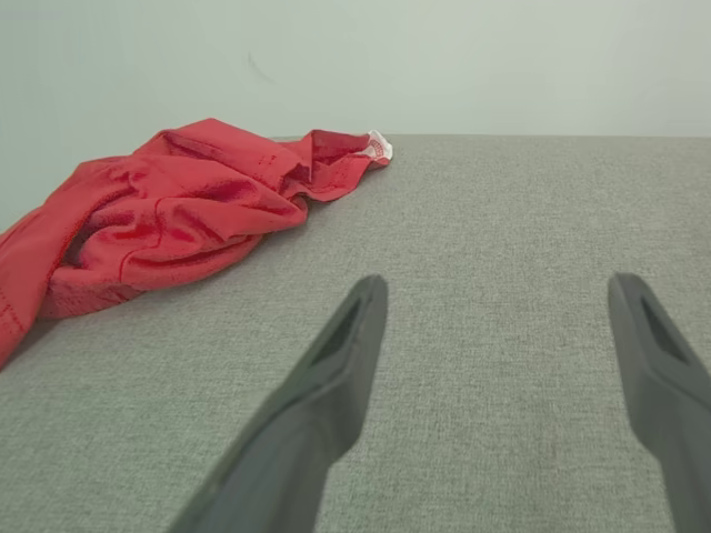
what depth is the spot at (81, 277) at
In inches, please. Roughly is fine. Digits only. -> 12
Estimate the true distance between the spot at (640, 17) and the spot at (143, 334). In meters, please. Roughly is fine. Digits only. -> 0.55
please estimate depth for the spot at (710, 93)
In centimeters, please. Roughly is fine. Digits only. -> 53
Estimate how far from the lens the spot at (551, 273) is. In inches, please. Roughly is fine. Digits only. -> 11
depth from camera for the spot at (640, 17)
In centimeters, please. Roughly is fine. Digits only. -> 52
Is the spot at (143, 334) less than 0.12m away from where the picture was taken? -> no
